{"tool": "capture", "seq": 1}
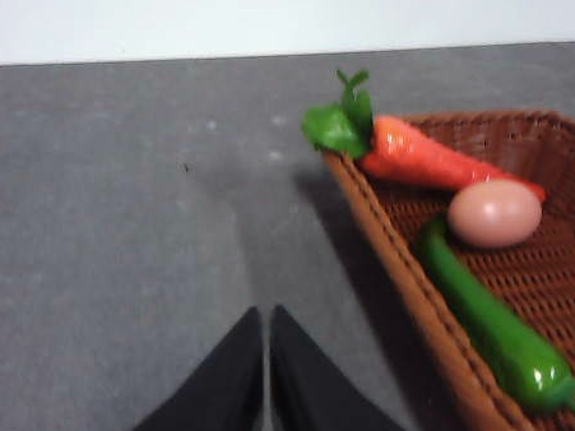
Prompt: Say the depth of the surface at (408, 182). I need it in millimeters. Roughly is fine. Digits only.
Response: 405

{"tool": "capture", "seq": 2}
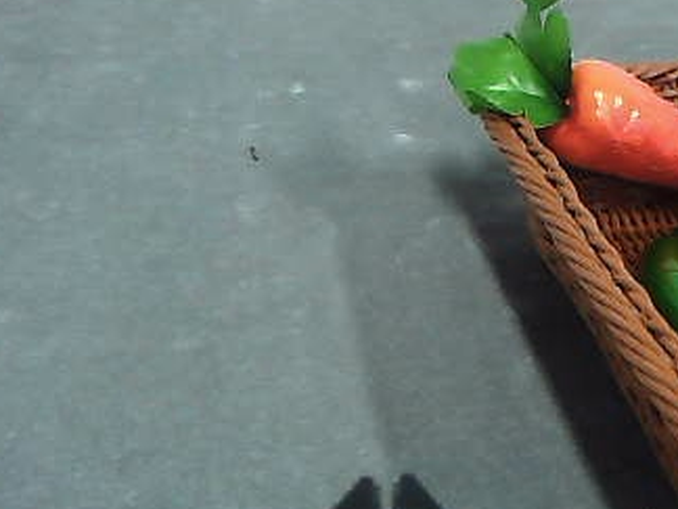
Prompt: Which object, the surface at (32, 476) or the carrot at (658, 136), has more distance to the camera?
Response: carrot at (658, 136)

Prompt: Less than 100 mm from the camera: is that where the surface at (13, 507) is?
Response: No.

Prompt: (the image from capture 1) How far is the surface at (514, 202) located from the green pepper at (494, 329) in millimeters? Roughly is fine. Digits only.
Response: 112

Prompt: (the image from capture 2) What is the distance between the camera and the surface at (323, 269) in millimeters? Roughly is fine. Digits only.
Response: 394

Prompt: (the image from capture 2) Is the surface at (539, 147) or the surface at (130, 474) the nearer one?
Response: surface at (130, 474)

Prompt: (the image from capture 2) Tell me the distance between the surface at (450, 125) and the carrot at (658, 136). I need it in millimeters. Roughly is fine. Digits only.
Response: 166

